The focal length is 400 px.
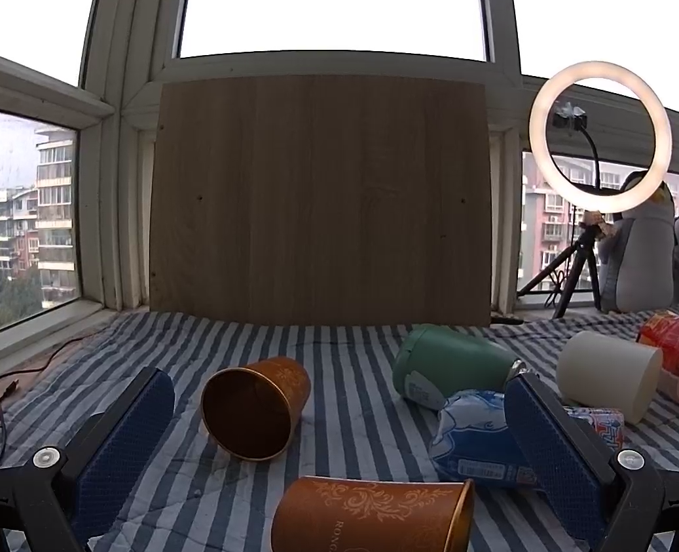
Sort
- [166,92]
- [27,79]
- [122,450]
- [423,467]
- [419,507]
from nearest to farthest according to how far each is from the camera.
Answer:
[122,450]
[419,507]
[423,467]
[27,79]
[166,92]

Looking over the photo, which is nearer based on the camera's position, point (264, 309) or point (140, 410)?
point (140, 410)

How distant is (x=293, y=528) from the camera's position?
0.530 ft

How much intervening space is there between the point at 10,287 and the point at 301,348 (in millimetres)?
454

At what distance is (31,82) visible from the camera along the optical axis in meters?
0.375

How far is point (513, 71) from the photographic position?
63.4 centimetres

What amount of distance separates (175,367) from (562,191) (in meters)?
0.658

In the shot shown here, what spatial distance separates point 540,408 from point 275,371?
241 mm

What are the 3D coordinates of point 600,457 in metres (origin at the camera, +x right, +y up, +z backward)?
(0.054, -0.039, -0.065)

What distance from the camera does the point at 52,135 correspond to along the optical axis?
1.709ft

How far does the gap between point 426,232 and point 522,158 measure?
0.263 m

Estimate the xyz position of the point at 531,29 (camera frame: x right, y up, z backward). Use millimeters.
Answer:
(401, 503, -652)

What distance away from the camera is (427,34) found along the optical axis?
0.645 metres

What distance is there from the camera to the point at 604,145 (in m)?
0.628

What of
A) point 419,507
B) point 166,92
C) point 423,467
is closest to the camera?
point 419,507

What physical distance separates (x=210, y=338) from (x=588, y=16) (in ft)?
3.304

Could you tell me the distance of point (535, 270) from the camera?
0.743 m

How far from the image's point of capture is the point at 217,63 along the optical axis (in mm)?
627

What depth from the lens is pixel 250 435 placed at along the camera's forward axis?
11.80 inches

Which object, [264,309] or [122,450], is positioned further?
[264,309]

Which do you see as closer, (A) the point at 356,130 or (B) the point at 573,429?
(B) the point at 573,429

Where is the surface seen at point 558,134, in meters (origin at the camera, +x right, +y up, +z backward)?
(0.394, 0.247, -0.612)

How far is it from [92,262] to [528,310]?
0.828m
